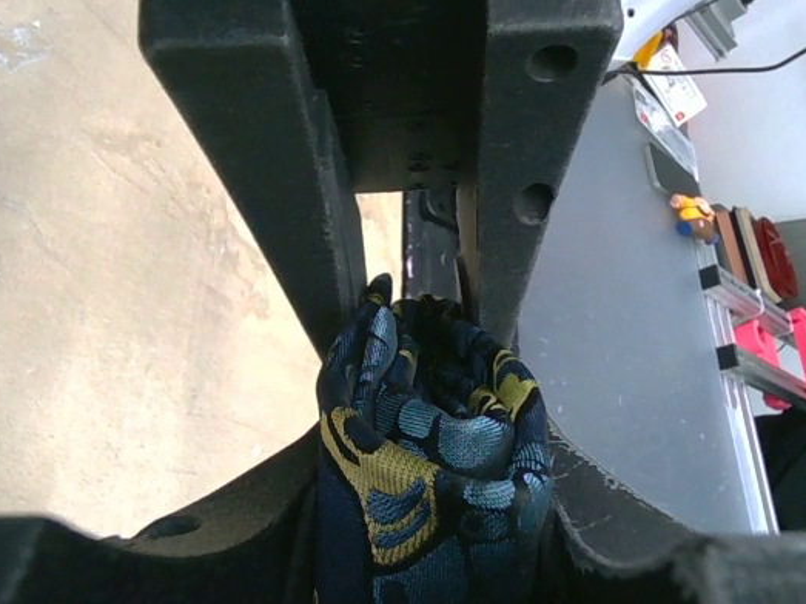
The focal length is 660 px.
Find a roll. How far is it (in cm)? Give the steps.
Position in the image: (433, 446)
Endpoints: (319, 463), (550, 468)
Apparent size = sqrt((550 - 319)^2 + (468 - 463)^2) = 231 px
Actual size: about 3.3 cm
Distance = focal length * actual size / apparent size = 660 * 3.3 / 231 = 9.4 cm
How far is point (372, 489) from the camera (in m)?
0.09
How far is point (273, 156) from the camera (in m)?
0.11
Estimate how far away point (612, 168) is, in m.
0.79
